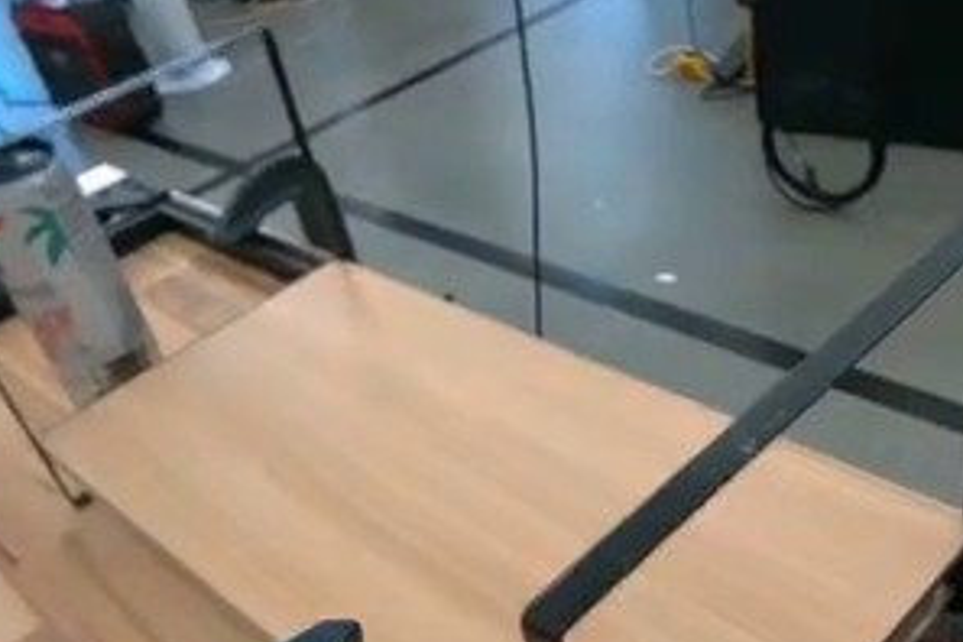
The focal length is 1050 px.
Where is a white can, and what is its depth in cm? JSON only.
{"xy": [30, 215], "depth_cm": 51.1}
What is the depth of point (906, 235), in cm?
221.2
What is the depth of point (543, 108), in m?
3.055
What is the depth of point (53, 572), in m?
0.518
